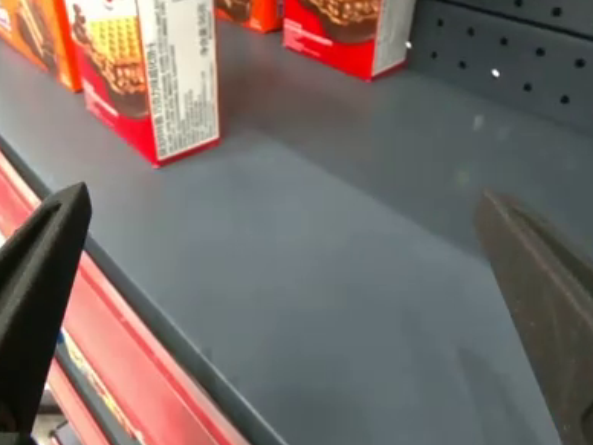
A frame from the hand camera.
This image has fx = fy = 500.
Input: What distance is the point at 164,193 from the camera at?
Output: 27.1 cm
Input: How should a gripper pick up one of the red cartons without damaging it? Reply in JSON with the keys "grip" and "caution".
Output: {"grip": "close gently on two opposite sides and lift straight up", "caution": "avoid squeezing hard, as the carton could crush and break what is inside"}
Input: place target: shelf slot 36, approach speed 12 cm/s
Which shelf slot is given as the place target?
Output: Shelf slot 36
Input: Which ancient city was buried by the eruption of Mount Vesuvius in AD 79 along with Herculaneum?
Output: Pompeii
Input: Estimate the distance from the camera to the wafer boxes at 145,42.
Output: 25.0 cm
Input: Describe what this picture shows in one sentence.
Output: Two dark gripper fingers reach over a mostly empty grey shelf, with a few red and orange food boxes standing near the top of the view.
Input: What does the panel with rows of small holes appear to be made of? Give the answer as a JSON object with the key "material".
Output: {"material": "painted metal"}
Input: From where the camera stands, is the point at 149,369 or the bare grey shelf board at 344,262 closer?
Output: the point at 149,369
